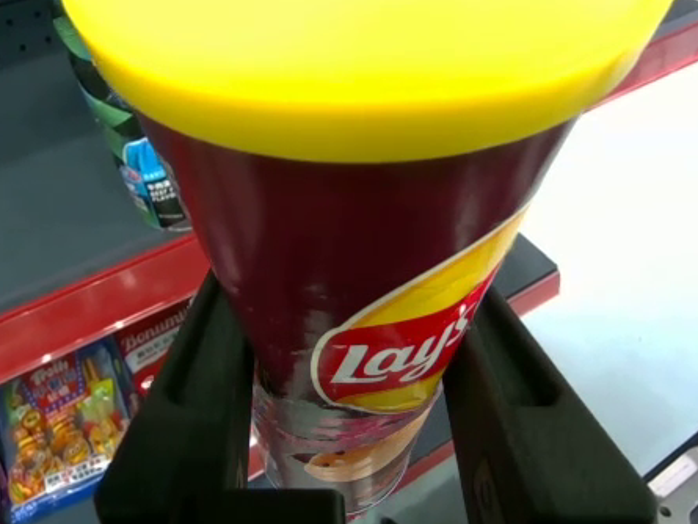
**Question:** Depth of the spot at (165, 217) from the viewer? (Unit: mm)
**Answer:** 318 mm

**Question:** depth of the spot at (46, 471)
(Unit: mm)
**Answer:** 571 mm

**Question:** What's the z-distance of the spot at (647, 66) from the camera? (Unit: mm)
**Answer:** 497 mm

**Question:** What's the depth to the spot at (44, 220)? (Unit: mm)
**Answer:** 331 mm

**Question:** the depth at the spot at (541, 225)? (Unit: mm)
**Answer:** 1650 mm

